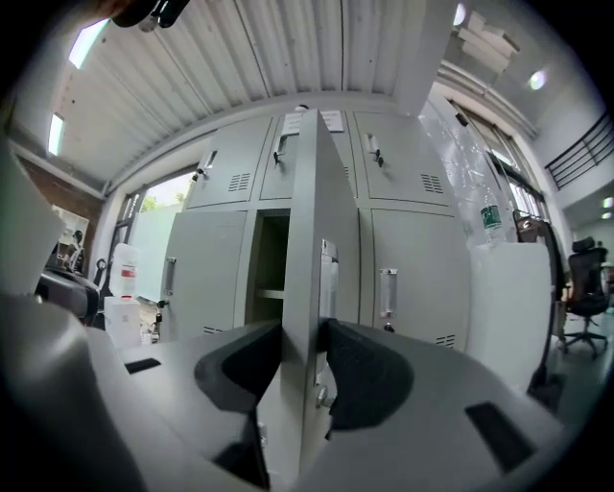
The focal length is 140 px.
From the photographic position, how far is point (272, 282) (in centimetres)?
42.9

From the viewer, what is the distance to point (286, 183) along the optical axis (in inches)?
14.84

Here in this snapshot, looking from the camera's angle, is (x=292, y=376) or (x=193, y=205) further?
(x=193, y=205)

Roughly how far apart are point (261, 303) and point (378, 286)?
0.29 metres

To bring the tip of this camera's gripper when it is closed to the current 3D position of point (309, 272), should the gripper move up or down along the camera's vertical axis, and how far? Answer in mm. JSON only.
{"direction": "up", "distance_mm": 38}

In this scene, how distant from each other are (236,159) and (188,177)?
1855 mm

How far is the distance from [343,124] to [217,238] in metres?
0.56

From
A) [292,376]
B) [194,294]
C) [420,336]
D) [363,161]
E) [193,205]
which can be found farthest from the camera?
[193,205]

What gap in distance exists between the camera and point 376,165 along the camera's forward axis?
35.7 centimetres

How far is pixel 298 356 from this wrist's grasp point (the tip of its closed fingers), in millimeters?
31

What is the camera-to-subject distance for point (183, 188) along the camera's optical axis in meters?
1.50

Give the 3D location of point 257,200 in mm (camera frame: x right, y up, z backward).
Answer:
(-133, 132, -376)

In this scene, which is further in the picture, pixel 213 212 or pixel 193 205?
pixel 193 205

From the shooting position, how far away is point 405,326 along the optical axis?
25.8 centimetres

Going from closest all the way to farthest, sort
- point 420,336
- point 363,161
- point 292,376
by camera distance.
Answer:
point 292,376, point 420,336, point 363,161

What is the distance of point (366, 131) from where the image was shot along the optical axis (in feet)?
1.29

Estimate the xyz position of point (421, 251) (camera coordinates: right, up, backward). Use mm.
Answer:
(273, -7, -290)

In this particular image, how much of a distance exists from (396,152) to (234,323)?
0.66 m

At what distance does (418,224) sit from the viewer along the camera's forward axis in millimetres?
305

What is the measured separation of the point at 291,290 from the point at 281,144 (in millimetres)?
501

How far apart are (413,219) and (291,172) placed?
1.152ft

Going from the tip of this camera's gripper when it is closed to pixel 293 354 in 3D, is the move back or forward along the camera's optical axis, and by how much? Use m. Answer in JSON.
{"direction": "back", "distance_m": 0.026}

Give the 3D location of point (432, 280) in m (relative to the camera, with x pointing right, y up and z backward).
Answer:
(0.294, -0.074, -0.272)

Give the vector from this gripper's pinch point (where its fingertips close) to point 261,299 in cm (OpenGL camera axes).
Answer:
(-11.3, -8.4, -26.3)

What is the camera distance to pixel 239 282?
0.33 metres

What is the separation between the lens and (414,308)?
26.4 centimetres
